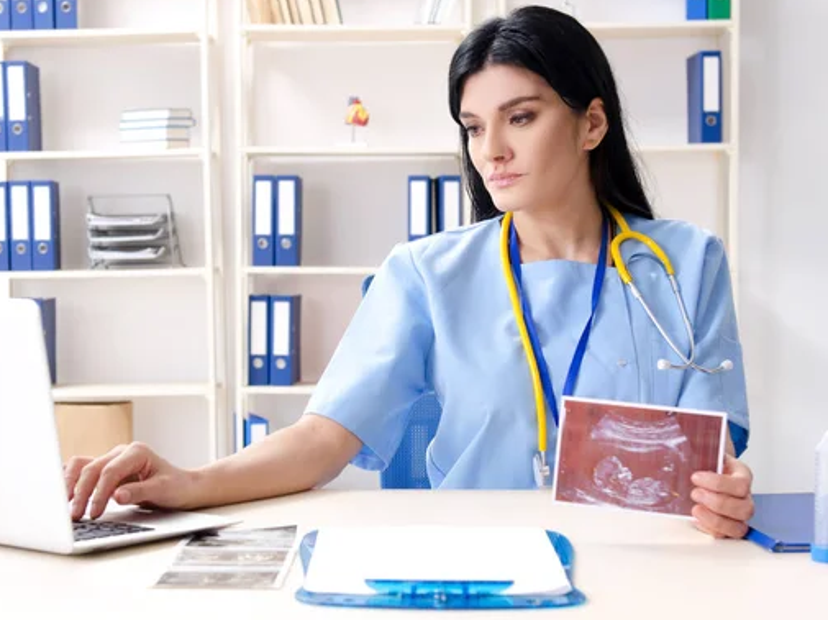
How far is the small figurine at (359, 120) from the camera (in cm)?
347.5
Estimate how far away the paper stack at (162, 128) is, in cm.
353.5
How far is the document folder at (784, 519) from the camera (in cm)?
119.4
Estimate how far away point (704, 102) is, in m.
3.430
